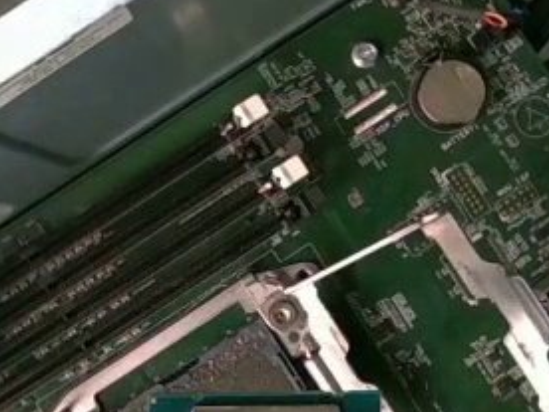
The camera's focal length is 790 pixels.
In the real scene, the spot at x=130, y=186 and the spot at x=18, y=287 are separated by 4.6 cm, point to point.
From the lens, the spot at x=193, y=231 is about 23.7 cm away.
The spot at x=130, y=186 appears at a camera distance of 23.7 cm.
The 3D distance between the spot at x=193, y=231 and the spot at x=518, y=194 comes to 9.9 cm.
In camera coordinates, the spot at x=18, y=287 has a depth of 23.6 cm.
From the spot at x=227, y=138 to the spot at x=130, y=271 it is 5.0 cm.
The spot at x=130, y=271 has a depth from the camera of 23.6 cm.
